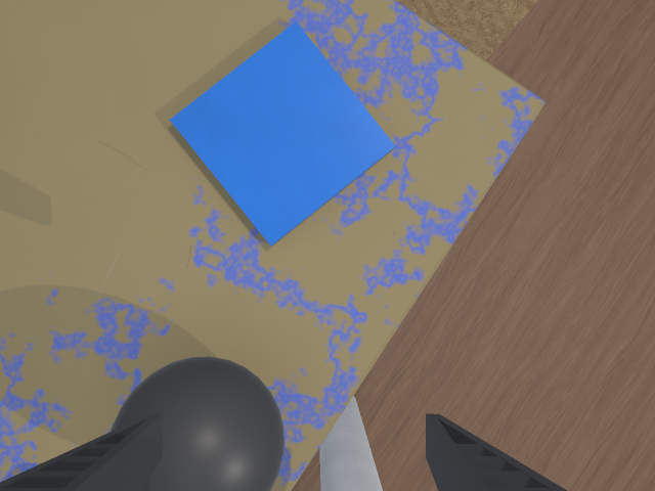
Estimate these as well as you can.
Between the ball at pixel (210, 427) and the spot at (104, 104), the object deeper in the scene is the spot at (104, 104).
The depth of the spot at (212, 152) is 21.9 centimeters.
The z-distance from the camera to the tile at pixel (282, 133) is 22.0 centimeters.
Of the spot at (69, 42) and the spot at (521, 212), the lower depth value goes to the spot at (69, 42).
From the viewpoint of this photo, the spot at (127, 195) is 22.3 centimeters away.
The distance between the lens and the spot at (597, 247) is 112.8 centimeters.
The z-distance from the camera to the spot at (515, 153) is 112.7 centimeters.
